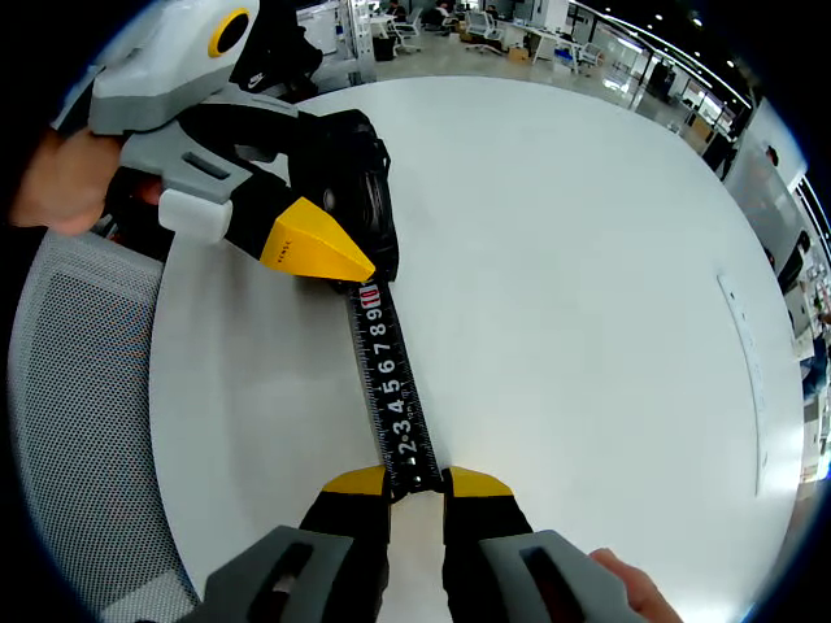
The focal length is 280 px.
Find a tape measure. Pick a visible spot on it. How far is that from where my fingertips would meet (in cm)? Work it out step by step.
Where the fingertips would meet: at (425, 456), depth ≈ 12.5 cm
Tape measure: at (394, 405), depth ≈ 11.3 cm
Ahead = object depth − fingertip depth = 11.3 − 12.5 = -1.2 cm
Right of the fingertips ≈ -1.4 cm
Down from the fingertips ≈ -3.0 cm
Total distance = √(ahead² + right² + down²) = √((-1.2)² + (-1.4)² + (-3.0)²) = 3.5 cm
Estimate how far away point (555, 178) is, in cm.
19.3
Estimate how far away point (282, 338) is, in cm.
15.3
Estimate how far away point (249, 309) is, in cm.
16.1
